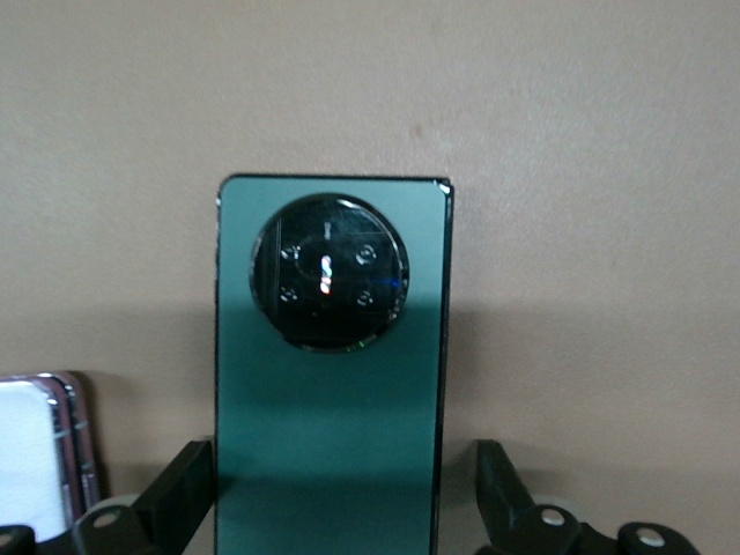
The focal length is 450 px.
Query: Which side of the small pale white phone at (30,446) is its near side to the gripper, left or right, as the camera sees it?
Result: Right
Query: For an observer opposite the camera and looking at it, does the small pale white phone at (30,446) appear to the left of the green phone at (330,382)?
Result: No
